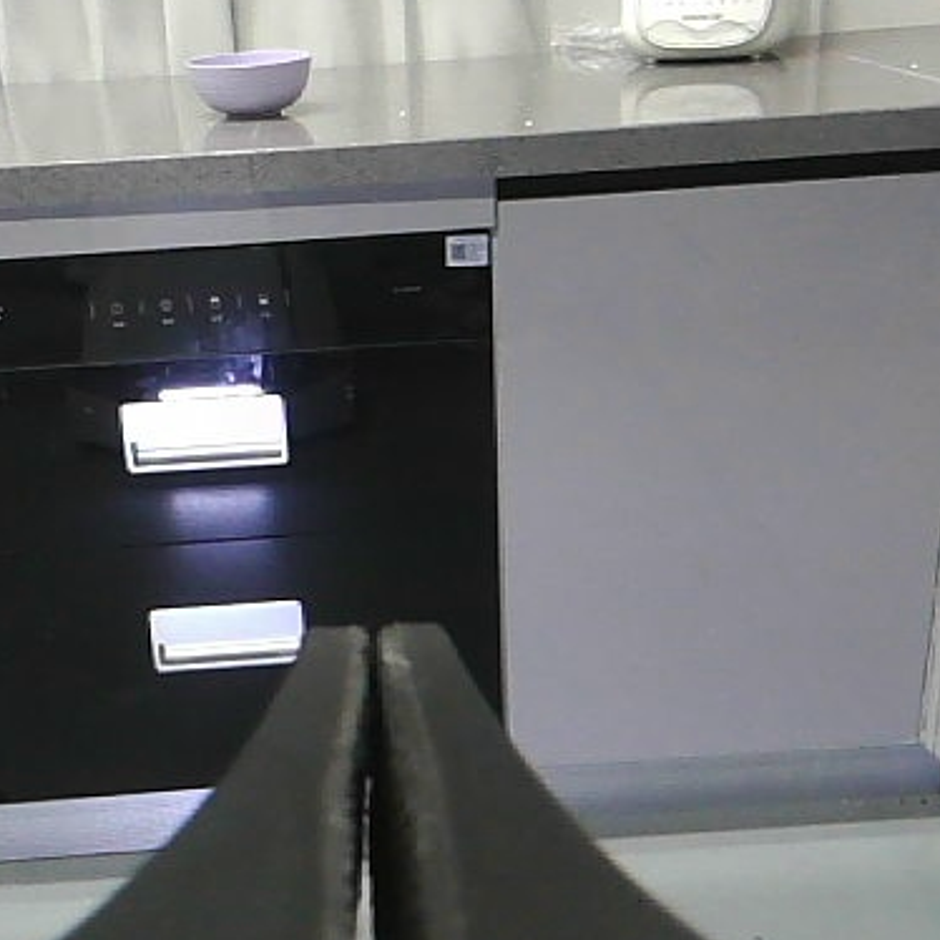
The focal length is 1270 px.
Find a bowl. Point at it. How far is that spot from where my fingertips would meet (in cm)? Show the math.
Where the fingertips would meet: pixel (378, 728), depth: about 12.0 cm
Bowl: pixel (257, 81), depth: about 127.4 cm
Forward = object depth - fingertip depth = 127.4 - 12.0 = 115.4 cm
Right of the fingertips: about -12.1 cm
Down from the fingertips: about -36.2 cm
Straight-line distance = sqrt(forward^2 + right^2 + down^2) = sqrt(115.4^2 + (-12.1)^2 + (-36.2)^2) = 121.5 cm
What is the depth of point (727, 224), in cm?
118.8
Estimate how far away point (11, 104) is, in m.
1.54
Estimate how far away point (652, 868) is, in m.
1.42
